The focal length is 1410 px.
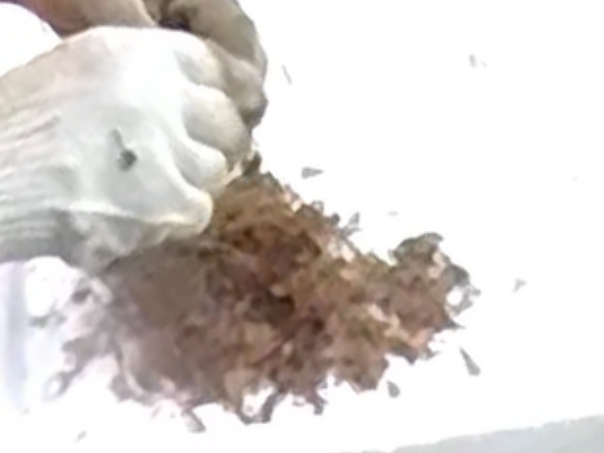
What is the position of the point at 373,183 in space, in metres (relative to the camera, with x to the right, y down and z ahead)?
(0.039, -0.024, 0.771)

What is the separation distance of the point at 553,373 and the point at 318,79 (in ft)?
0.827

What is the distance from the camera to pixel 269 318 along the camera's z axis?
0.696 meters

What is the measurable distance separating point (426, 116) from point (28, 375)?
0.270m

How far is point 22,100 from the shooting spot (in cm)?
53.3

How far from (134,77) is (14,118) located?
0.154 feet

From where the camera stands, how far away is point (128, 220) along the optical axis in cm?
54.1

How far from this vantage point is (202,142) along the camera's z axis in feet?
1.860

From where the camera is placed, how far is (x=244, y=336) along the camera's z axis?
68.9cm

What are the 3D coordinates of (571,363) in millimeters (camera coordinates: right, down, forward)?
(130, 66, 676)

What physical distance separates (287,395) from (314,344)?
0.093ft

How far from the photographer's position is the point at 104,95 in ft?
1.768

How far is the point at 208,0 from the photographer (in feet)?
2.077

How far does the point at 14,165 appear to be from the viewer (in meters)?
0.529

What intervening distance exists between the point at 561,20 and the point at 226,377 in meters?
0.326

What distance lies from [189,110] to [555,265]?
9.94 inches

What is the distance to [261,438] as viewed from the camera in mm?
636

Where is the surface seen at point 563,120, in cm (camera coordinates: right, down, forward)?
(15.0, -6.0, 79.8)
